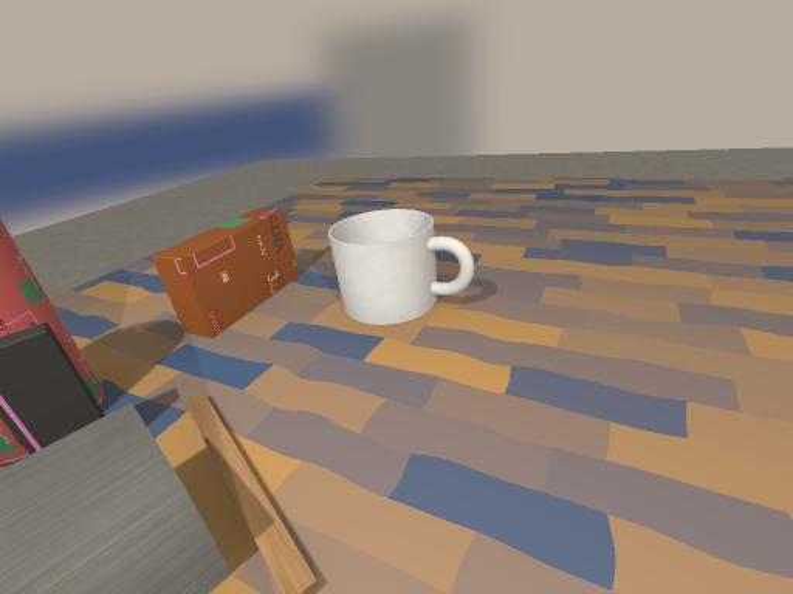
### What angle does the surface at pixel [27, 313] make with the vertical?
around 0 degrees

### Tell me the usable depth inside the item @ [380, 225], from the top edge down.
around 5.9 cm

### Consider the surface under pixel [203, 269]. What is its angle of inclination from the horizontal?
around 90 degrees

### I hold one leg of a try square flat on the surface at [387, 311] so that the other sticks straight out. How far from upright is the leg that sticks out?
around 89 degrees

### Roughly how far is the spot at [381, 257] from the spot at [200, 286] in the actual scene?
around 13.2 cm

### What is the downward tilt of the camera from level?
around 29 degrees

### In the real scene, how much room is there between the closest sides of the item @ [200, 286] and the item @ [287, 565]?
around 7.1 cm

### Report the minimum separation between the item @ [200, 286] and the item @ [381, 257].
around 6.8 cm

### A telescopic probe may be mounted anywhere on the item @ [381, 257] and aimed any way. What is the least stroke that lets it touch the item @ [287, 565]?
around 11.2 cm

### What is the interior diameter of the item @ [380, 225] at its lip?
around 7.4 cm

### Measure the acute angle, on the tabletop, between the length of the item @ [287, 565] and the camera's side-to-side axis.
around 51 degrees

